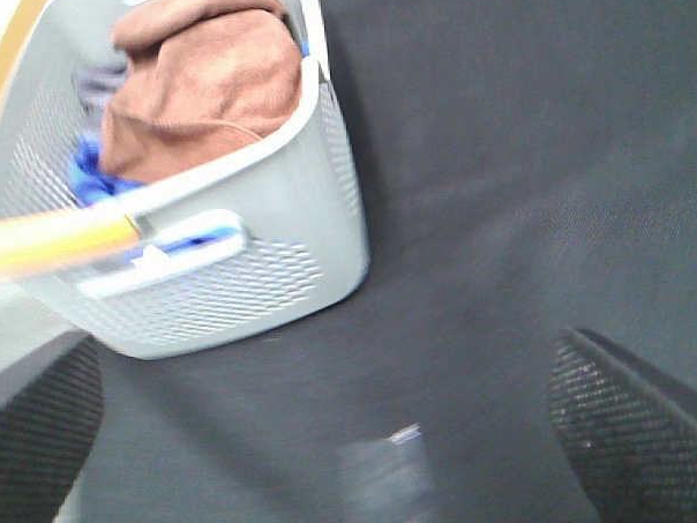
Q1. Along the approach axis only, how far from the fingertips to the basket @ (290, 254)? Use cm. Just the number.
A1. 25.0

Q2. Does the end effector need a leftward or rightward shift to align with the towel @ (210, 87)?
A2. left

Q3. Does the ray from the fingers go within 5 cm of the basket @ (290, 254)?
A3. No

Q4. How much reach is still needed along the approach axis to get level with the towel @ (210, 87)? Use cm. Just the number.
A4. 43.5

